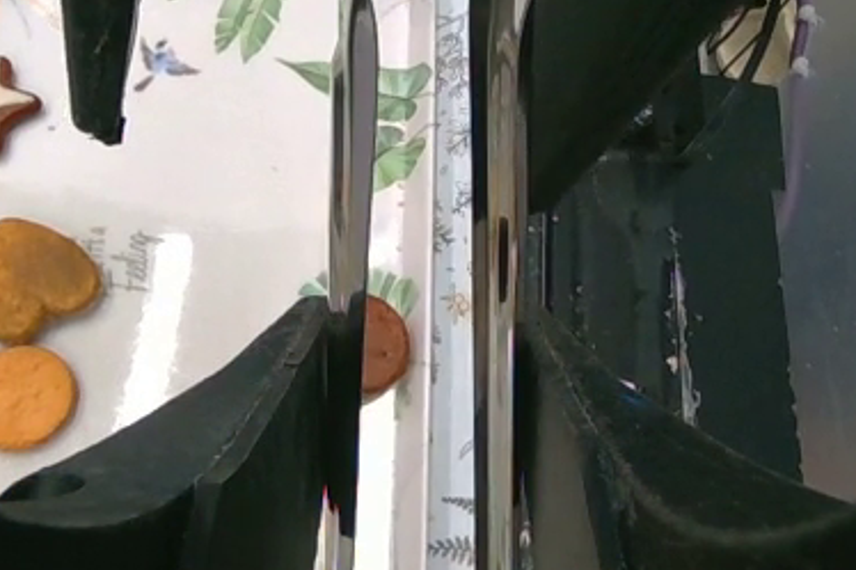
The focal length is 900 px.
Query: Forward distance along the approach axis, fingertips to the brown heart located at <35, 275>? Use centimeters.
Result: 13.1
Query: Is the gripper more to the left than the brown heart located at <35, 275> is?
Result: nope
